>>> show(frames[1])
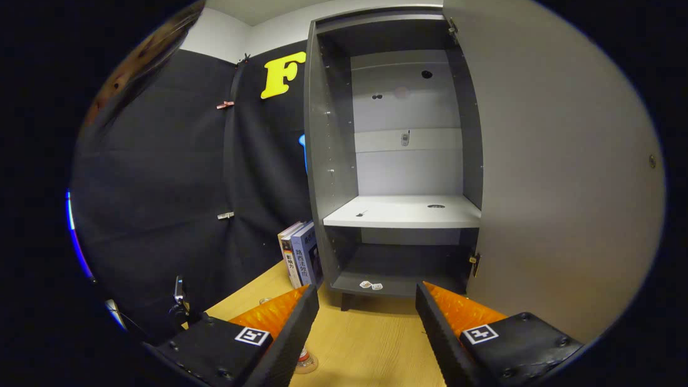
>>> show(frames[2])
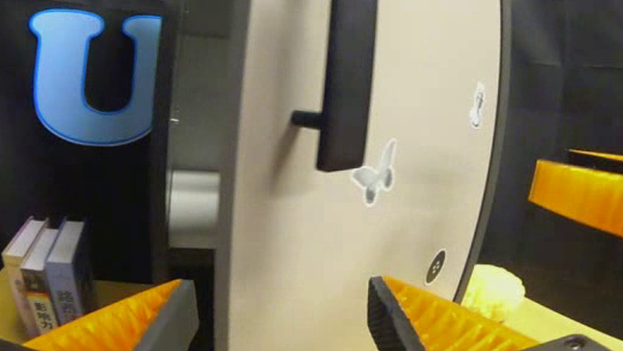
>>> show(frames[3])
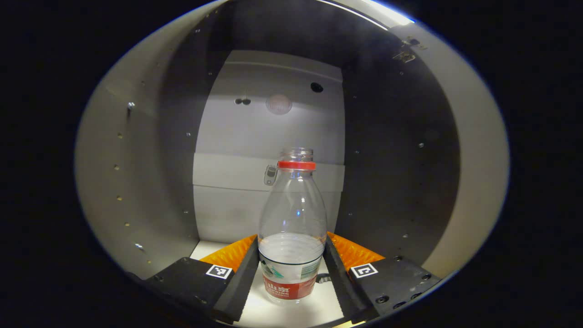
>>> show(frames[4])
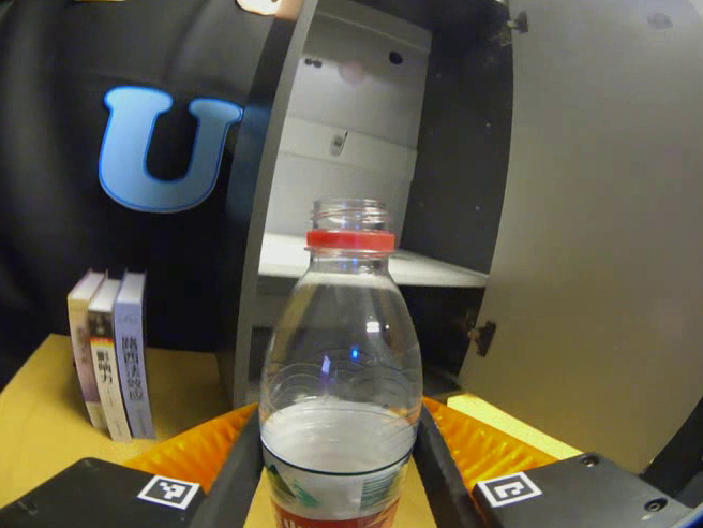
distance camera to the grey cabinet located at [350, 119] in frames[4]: 24.7 inches
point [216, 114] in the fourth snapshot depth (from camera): 25.5 inches
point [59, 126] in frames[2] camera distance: 25.5 inches
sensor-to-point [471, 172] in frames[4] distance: 21.7 inches
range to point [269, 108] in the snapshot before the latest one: 12.2 inches
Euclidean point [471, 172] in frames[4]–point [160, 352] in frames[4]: 30.3 inches
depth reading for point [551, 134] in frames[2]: 43.6 inches
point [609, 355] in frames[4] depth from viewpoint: 11.9 inches
